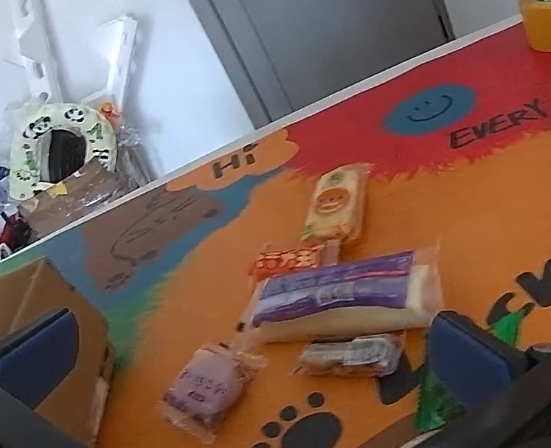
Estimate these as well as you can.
Query: depth of the tan packet at (334,205)
No need to be exact.
Result: Close to 41 cm.
Query: How far from the camera would you say the long purple pack at (340,295) is? No need to be exact.
Result: Close to 31 cm.
Query: Would you say the point at (198,20) or the brown packet at (349,353) is farther from the camera?
Result: The point at (198,20), I'd say.
Query: how far between the orange packet at (290,263) and the open cardboard box at (90,370)
No need to be exact.
Result: Looks like 15 cm.
Query: How far is the small purple packet at (209,385) from where the picture was taken? No need to be exact.
Result: Estimated at 32 cm.
Query: How far off is the orange packet at (290,263) from whoever took this picture? No need to be exact.
Result: Its depth is about 38 cm.
Query: how far the brown packet at (349,353) from the point at (198,20)
No need to be exact.
Result: It comes to 174 cm.
Query: From the camera, how far is the open cardboard box at (90,370)? No need to be exact.
Result: 35 cm or so.
